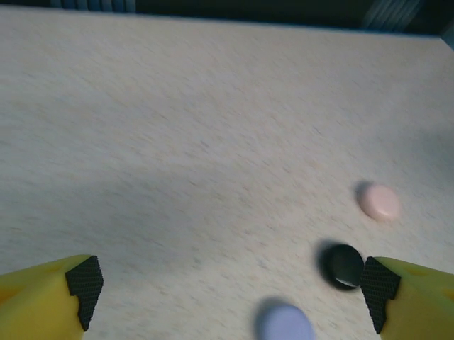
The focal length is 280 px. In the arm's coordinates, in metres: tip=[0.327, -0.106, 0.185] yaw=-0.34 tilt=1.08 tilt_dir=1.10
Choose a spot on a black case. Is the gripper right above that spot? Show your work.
Black case: pixel (342, 265)
Where the gripper would land: (181, 320)
Error right in the picture ≈ 0.154 m
Error up in the picture ≈ 0.052 m
Picture right, in the arm's axes = (cos(yaw), sin(yaw)) = (cos(-0.34), sin(-0.34)) = (0.943, -0.333)
Picture up, in the arm's axes = (-sin(yaw), cos(yaw)) = (0.333, 0.943)
Move = error right · picture right + error up · picture up = 0.154 · (0.943, -0.333) + 0.052 · (0.333, 0.943) = (0.163, -0.002) m
New position = tip + move = (0.327, -0.106) + (0.163, -0.002) = (0.490, -0.108) m
Distance to move = √(0.163² + (-0.002)²) = 0.163 m
Lined up (within 0.02 m)? 0.163 ≥ 0.02, so no
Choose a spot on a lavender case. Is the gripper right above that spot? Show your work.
Lavender case: pixel (285, 322)
Where the gripper would land: (181, 320)
Error right in the picture ≈ 0.089 m
Error up in the picture ≈ 0.000 m
Picture right, in the arm's axes = (cos(yaw), sin(yaw)) = (cos(-0.34), sin(-0.34)) = (0.943, -0.333)
Picture up, in the arm's axes = (-sin(yaw), cos(yaw)) = (0.333, 0.943)
Move = error right · picture right + error up · picture up = 0.089 · (0.943, -0.333) + 0.000 · (0.333, 0.943) = (0.084, -0.030) m
New position = tip + move = (0.327, -0.106) + (0.084, -0.030) = (0.411, -0.136) m
Distance to move = √(0.084² + (-0.030)²) = 0.089 m
Lined up (within 0.02 m)? 0.089 ≥ 0.02, so no
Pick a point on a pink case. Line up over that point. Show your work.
Pink case: pixel (378, 201)
Where the gripper would land: (181, 320)
Error right in the picture ≈ 0.221 m
Error up in the picture ≈ 0.132 m
Picture right, in the arm's axes = (cos(yaw), sin(yaw)) = (cos(-0.34), sin(-0.34)) = (0.943, -0.333)
Picture up, in the arm's axes = (-sin(yaw), cos(yaw)) = (0.333, 0.943)
Move = error right · picture right + error up · picture up = 0.221 · (0.943, -0.333) + 0.132 · (0.333, 0.943) = (0.252, 0.051) m
New position = tip + move = (0.327, -0.106) + (0.252, 0.051) = (0.579, -0.055) m
Distance to move = √(0.252² + 0.051²) = 0.257 m
Already lined up (within 0.02 m)? 0.257 ≥ 0.02, so no
